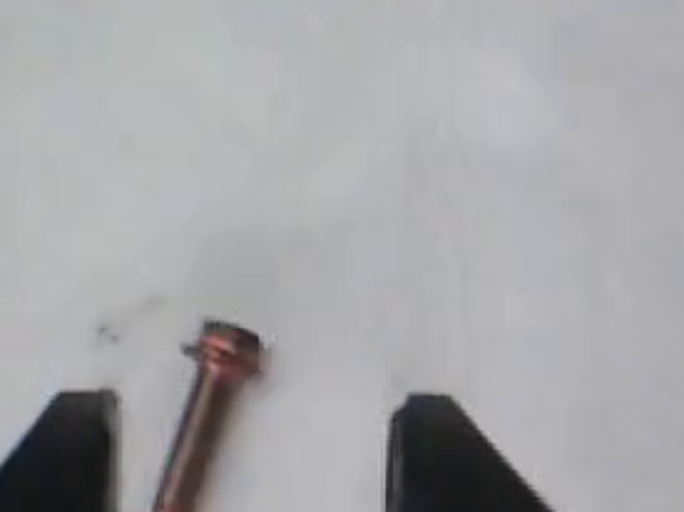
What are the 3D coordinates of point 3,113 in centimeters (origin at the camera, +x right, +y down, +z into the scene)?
(-7.8, -3.3, 27.4)

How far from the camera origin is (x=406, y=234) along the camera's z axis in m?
0.283

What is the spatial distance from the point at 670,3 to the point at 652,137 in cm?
3.7

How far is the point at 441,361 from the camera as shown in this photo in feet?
0.911

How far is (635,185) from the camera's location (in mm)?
295

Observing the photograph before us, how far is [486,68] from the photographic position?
0.296 metres

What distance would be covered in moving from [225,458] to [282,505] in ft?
0.052

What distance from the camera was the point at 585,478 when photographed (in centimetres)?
27.7

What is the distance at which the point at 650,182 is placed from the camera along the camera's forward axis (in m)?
0.296

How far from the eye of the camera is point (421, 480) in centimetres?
10.3

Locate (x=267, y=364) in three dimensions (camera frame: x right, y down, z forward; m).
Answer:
(-0.017, 0.024, 0.271)

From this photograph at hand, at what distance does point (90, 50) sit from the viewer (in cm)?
28.1

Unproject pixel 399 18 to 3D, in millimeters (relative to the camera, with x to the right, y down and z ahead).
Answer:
(14, -59, 295)

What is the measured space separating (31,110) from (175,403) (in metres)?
0.076

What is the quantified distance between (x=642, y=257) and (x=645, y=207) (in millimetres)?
12

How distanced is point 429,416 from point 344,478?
0.158 meters

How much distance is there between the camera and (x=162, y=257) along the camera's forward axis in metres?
0.272
